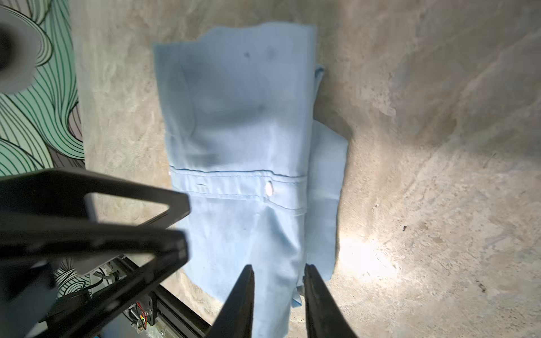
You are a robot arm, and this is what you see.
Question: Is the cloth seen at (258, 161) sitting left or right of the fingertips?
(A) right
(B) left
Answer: B

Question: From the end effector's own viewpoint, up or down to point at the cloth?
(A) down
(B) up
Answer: B

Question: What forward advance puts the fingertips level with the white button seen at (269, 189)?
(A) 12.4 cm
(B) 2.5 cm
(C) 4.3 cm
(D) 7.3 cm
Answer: D

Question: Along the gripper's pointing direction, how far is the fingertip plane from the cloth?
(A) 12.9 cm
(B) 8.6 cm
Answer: B

